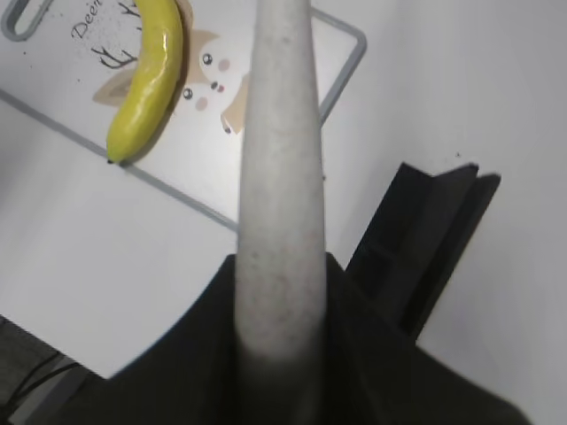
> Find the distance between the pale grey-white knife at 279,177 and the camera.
Around 7.8 cm.
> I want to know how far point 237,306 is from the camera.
Around 8.7 cm.
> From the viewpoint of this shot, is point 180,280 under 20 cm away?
No.
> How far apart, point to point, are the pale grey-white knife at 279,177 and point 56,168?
Around 42.7 cm.
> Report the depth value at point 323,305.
Around 8.8 cm.
